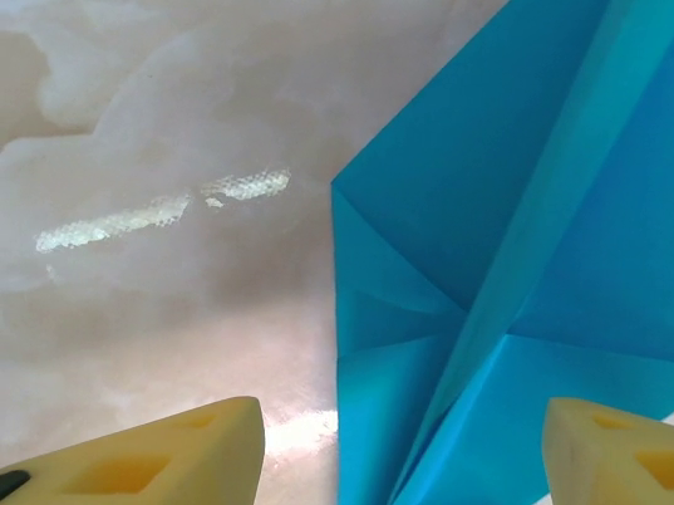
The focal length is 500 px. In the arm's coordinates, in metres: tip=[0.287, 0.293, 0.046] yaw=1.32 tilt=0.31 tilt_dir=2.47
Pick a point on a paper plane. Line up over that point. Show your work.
Paper plane: at (565, 216)
Going straight down, the gripper lands at: (385, 344)
Offset right in the image ≈ 0.049 m
Offset up in the image ≈ 0.033 m
Image right, in the arm's axes = (cos(yaw), sin(yaw)) = (cos(1.32), sin(1.32)) = (0.248, 0.969)
Image up, in the arm's axes = (-sin(yaw), cos(yaw)) = (-0.969, 0.248)
Move = offset right × image right + offset up × image up = 0.049 × (0.248, 0.969) + 0.033 × (-0.969, 0.248) = (-0.020, 0.056) m
New position = tip + move = (0.287, 0.293) + (-0.020, 0.056) = (0.267, 0.349) m
Distance to move = √((-0.020)² + 0.056²) = 0.059 m
Lined up to begin with (within 0.02 m)? 0.059 ≥ 0.02, so no
